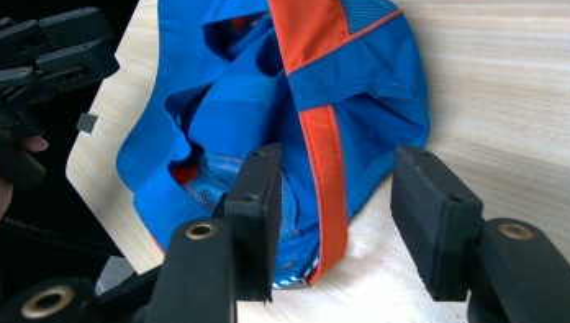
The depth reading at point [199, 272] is 0.060 metres.
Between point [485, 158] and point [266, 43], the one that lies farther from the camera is point [266, 43].
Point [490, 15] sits 0.147 metres from the camera.
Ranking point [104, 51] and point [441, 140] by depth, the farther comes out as point [104, 51].
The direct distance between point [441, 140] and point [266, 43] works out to 0.099 metres.
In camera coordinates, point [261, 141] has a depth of 0.181 metres.
